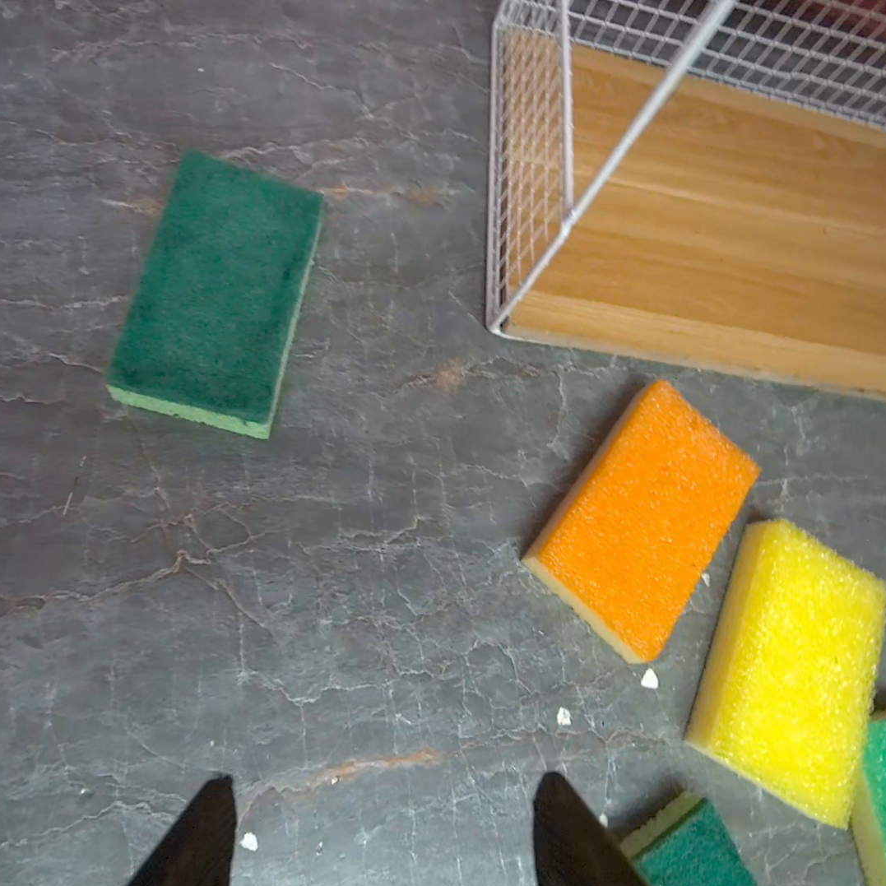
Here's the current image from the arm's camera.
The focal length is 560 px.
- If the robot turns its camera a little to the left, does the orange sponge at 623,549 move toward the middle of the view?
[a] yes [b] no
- [b] no
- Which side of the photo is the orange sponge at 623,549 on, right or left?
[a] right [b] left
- [a] right
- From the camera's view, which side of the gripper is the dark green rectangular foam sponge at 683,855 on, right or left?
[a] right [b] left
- [a] right
